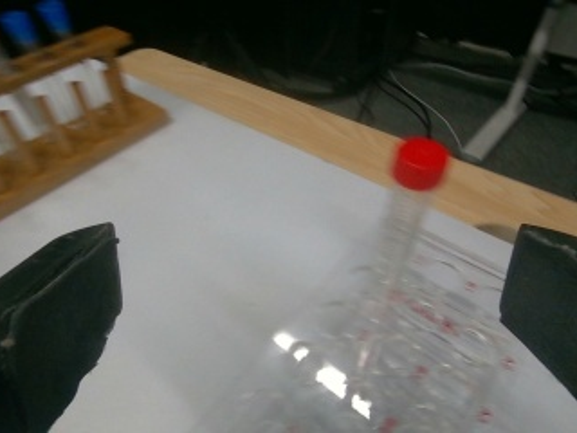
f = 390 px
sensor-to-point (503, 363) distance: 22.1 centimetres
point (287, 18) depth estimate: 139.7 centimetres
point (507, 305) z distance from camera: 8.6 centimetres
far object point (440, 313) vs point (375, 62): Point (375, 62)
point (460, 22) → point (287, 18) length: 92.8 centimetres
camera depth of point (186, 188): 32.8 centimetres
